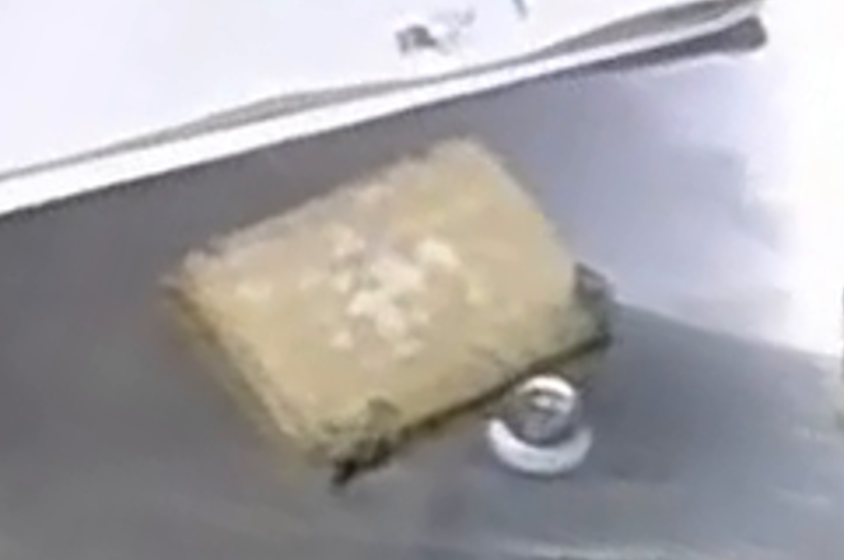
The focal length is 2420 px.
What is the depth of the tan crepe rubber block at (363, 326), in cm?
45.9
